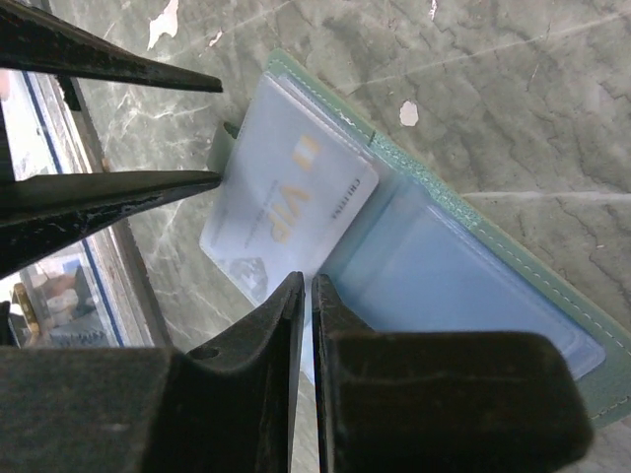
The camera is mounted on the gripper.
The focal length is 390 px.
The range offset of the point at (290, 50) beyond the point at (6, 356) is 11.3 cm.
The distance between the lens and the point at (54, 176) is 13.8 cm.
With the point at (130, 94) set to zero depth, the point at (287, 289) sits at -11.4 cm.
